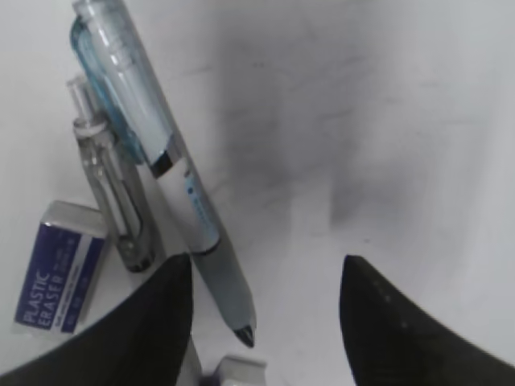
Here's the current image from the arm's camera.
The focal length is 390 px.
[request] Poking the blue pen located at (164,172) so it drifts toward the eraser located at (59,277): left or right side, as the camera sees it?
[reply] Right
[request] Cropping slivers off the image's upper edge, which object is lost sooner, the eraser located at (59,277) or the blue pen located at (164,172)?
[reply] The blue pen
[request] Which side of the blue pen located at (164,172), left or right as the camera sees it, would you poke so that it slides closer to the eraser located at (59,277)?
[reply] Right
